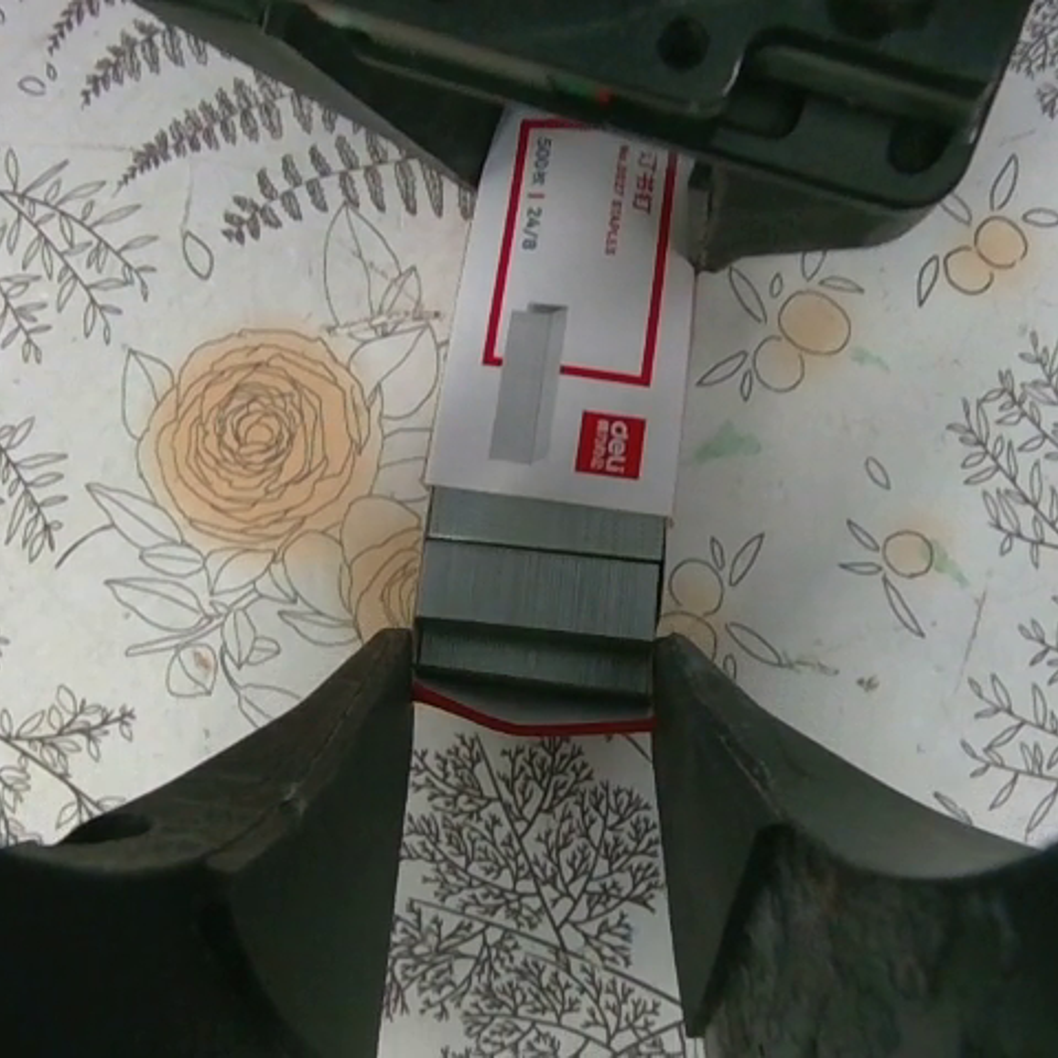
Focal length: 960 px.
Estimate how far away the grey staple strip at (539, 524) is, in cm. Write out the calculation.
True size ≈ 3.7 cm
Edge pixels: (431, 512), (663, 538)
Size in pixels = √((663 − 431)² + (538 − 512)²) = 233 px
Depth = focal length × true size ÷ size in pixels = 960 × 3.7 ÷ 233 = 15.2 cm
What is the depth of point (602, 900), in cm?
15.5
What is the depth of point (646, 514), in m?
0.15
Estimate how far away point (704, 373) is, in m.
0.17
